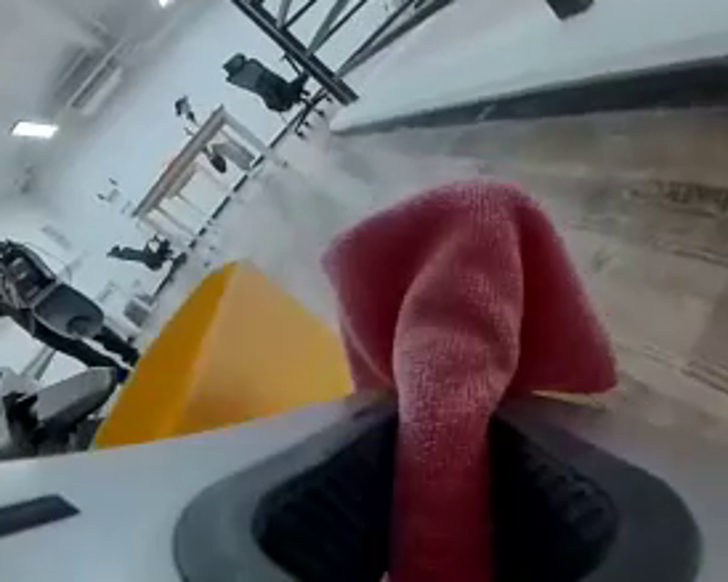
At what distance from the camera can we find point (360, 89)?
186.7 centimetres

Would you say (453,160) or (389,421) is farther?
(453,160)

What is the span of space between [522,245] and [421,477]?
5.8cm

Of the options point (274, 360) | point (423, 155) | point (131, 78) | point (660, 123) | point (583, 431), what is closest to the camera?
point (583, 431)

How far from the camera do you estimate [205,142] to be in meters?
3.228

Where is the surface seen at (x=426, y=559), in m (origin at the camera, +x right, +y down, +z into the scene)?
(0.012, 0.064, 0.090)

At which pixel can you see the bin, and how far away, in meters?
[211, 346], 0.161 meters

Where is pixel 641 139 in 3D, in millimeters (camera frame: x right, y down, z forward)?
(335, -172, 387)

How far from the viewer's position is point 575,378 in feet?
0.336

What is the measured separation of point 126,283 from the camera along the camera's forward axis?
17.032 ft

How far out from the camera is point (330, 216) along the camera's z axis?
1272mm

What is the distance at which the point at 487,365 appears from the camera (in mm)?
88

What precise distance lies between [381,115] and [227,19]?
17.212 ft

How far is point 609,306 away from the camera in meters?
0.337

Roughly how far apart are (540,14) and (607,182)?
18.23 inches

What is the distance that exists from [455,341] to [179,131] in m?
5.909

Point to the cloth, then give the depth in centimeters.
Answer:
(450, 293), 9.0 centimeters

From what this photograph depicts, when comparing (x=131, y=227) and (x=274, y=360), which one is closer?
(x=274, y=360)

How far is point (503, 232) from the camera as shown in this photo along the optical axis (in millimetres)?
90
